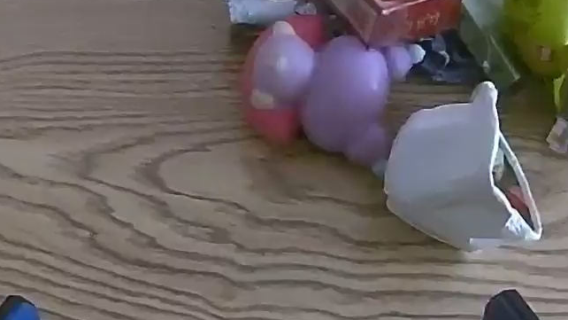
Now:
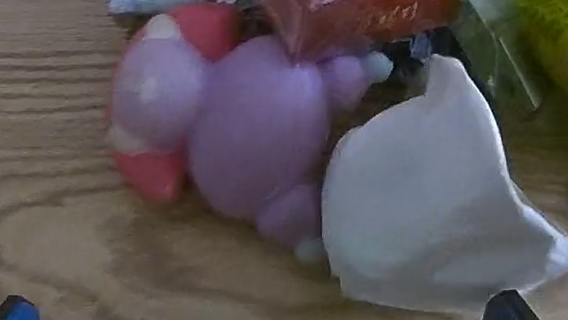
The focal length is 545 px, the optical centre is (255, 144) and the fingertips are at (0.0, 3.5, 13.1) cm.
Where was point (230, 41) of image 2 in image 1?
[324, 37]
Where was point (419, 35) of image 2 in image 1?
[438, 35]
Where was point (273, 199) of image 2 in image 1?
[357, 137]
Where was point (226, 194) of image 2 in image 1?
[326, 135]
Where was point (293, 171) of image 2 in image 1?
[369, 117]
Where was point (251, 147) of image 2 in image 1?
[342, 104]
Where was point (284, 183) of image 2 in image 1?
[364, 125]
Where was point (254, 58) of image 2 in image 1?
[343, 46]
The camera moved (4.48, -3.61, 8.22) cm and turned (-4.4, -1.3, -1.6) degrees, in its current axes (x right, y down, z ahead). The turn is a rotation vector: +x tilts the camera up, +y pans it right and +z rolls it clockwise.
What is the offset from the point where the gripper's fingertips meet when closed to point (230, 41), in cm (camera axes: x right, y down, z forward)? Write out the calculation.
In image 1: (324, 37)
Lens distortion: small
Corrected for the turn = (324, 37) rotated by (4.4, 1.3, 1.6) degrees = (342, -5)
Parallax in x = 342 − 230 = 112 px
Pixels from centre = 342 − 255 = 87 px
Depth = (focal length × move right − pixels from centre × move ahead) / parallax = (545 × 4.48 − 87 × 8.22) / 112 = (2441.6 − 715.14) / 112 = 1726.46 / 112 = 15.4 cm
Right of the camera = (x − centre x) × depth / focal length = (230 − 255) × 15.4 / 545 = -0.7 cm
Down from the camera = (y − centre y) × depth / focal length = (41 − 144) × 15.4 / 545 = -2.9 cm
Offset = (right, down, depth) − fingertips = (-0.7, -2.9, 15.4) − (0.0, 3.5, 13.1) = (-0.7, -6.4, 2.3) cm
Would the fingertips close on that exact spot? no
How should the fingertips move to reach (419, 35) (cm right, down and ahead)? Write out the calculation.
In image 1: (438, 35)
Lens distortion: too large to triangulate
Depth ≈ 17.2 cm
Right of the camera ≈ 5.4 cm
Down from the camera ≈ -3.6 cm
Offset = (right, down, depth) − fingertips = (5.4, -3.6, 17.2) − (0.0, 3.5, 13.1) = (5.4, -7.1, 4.1) cm
Would the fingertips close on that exact spot? no
